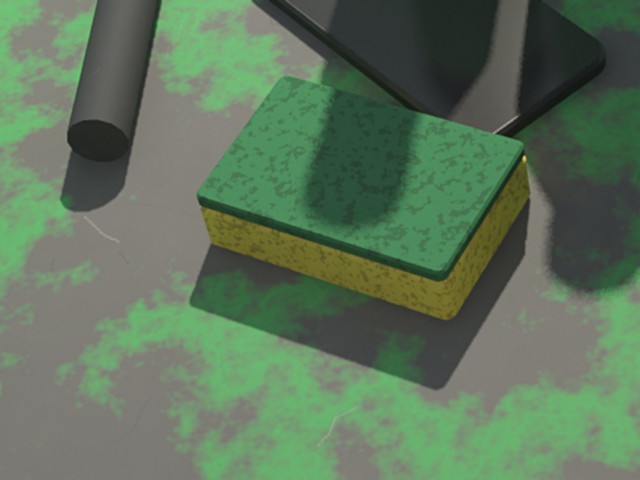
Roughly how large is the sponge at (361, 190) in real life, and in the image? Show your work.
Actual span ≈ 10.9 cm
Opposite edges: (229, 147), (503, 237)
Span in pixels = √((503 - 229)² + (237 - 147)²) = 288 px
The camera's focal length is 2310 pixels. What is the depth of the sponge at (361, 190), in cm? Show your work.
Depth = focal length × actual span / span in pixels = 2310 × 10.9 / 288 = 87.4 cm
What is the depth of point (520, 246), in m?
0.851
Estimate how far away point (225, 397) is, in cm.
82.8
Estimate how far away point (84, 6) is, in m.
0.978
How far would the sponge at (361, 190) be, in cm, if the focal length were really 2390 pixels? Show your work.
Depth = focal length × actual span / span in pixels = 2390 × 10.9 / 288 = 90.5 cm
